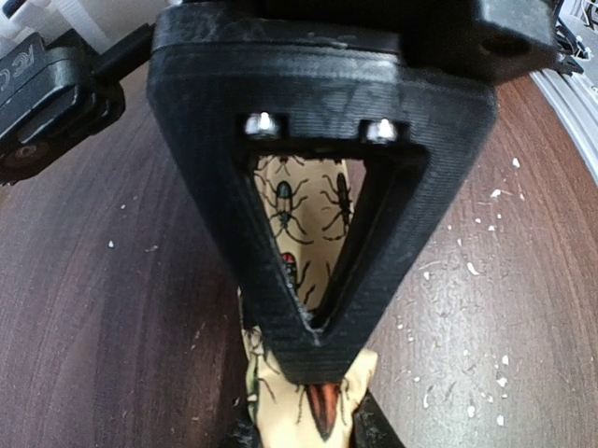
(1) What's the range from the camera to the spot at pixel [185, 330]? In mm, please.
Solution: 110 mm
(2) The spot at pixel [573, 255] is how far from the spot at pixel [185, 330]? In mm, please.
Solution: 181 mm
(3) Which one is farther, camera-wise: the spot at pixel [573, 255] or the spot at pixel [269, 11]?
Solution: the spot at pixel [573, 255]
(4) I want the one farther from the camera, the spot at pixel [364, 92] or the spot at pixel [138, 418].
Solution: the spot at pixel [138, 418]
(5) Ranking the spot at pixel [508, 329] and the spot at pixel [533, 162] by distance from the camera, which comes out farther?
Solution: the spot at pixel [533, 162]
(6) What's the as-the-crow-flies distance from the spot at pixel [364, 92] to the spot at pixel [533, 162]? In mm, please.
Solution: 161 mm
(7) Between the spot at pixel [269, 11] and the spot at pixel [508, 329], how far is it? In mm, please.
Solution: 130 mm
